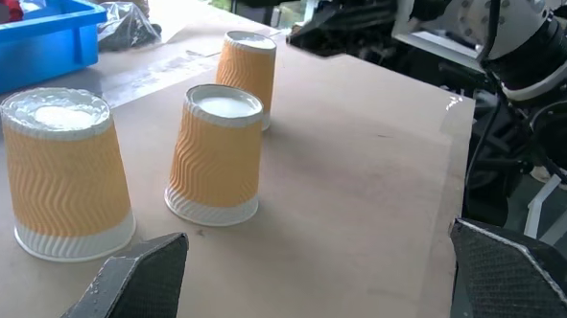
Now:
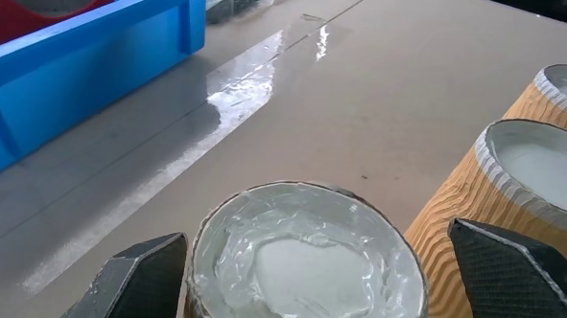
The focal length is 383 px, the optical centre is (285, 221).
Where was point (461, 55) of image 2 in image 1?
[298, 84]
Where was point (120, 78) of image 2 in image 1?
[25, 71]
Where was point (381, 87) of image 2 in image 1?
hidden
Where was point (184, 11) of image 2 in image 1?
[77, 33]
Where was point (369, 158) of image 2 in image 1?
hidden
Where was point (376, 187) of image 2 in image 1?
hidden
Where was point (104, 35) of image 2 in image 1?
[10, 40]
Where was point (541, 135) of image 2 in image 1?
[231, 94]
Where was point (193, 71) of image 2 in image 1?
[88, 78]
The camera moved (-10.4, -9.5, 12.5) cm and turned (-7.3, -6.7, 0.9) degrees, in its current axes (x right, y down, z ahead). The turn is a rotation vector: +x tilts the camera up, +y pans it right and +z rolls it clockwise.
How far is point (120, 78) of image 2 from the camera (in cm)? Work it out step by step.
Match in image 1: (25, 71)
Lens distortion: small
With the camera's turn undone = (25, 71) rotated by (7.3, 6.7, -0.9) degrees = (71, 28)
Disparity in y = 28 - 78 = -50 px
Pixels from centre = 28 - 221 = -193 px
Depth = (focal length * move down - pixels from centre * move ahead) / disparity = (383 * (-9.5) - (-193) * 12.5) / (-50) = (-3638.5 - (-2412.5)) / (-50) = -1226 / (-50) = 24.5 cm
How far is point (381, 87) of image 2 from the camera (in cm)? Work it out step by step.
Match in image 1: hidden, so can't triangulate
Depth ~ 32.0 cm
